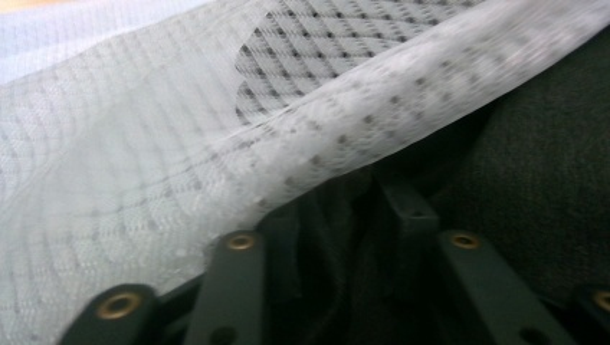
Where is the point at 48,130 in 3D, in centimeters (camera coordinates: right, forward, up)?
(-15.1, 18.2, 2.5)

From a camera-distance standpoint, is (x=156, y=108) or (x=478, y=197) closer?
(x=478, y=197)

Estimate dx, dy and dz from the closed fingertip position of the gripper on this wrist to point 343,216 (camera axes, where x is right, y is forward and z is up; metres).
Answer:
(0.004, 0.000, -0.008)

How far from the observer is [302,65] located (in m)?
0.16

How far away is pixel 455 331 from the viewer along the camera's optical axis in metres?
0.07

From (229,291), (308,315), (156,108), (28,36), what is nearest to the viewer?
(229,291)

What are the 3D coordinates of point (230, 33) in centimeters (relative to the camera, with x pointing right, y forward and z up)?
(-4.5, 18.6, 8.3)

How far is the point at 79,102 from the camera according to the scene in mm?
188

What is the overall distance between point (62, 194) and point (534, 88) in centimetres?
21.4

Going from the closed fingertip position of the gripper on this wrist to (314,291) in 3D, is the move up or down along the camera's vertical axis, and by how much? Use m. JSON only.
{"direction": "down", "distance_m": 0.028}

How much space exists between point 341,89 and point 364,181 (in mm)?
34

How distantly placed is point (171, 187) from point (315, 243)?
0.248 ft

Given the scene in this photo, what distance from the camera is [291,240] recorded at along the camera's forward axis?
89 mm

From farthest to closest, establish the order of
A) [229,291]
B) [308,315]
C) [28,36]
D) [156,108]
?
[28,36] > [156,108] > [308,315] > [229,291]

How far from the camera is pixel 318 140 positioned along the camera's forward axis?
3.76 inches

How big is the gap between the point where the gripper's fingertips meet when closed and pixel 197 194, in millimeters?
53

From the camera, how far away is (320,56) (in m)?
0.16

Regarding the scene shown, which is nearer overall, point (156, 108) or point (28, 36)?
point (156, 108)

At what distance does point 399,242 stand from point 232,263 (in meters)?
0.04

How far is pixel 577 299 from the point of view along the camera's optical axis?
0.210 feet

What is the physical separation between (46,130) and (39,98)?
0.096 feet

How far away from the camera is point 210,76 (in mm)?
176

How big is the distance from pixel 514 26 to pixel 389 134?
2.37 inches

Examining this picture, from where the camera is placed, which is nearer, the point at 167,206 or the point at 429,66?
the point at 429,66

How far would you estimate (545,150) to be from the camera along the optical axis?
9.5cm

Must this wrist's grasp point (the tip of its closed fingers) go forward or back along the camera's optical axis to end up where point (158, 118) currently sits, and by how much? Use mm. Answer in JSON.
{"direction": "forward", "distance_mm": 57}

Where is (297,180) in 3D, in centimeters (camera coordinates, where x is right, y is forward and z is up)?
(-0.3, 9.7, -0.2)
